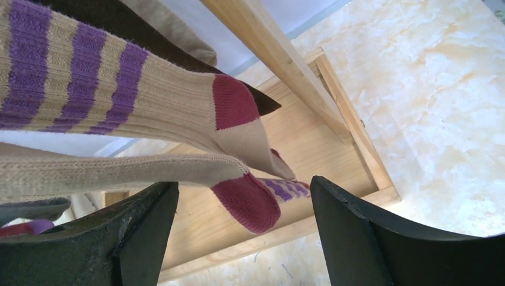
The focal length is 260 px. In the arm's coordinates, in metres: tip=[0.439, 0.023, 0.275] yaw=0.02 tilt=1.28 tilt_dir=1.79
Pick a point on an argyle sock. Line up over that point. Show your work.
Argyle sock: pixel (47, 175)
Spot straight below the gripper: (349, 214)
Offset right in the image ≈ -0.001 m
Offset up in the image ≈ -0.016 m, after correcting for the viewing angle (in raw pixels, the point is above the landing spot)
Image right, in the arm's axes = (cos(yaw), sin(yaw)) = (cos(0.02), sin(0.02)) = (1.000, 0.020)
Image up, in the arm's axes = (-sin(yaw), cos(yaw)) = (-0.020, 1.000)
Move = offset right × image right + offset up × image up = -0.001 × (1.000, 0.020) + (-0.016) × (-0.020, 1.000) = (-0.001, -0.016) m
Goal = tip + move = (0.439, 0.023) + (-0.001, -0.016) = (0.438, 0.007) m
Distance to move = √((-0.001)² + (-0.016)²) = 0.016 m
Lined up before moving (within 0.02 m)? 0.016 < 0.02, so yes
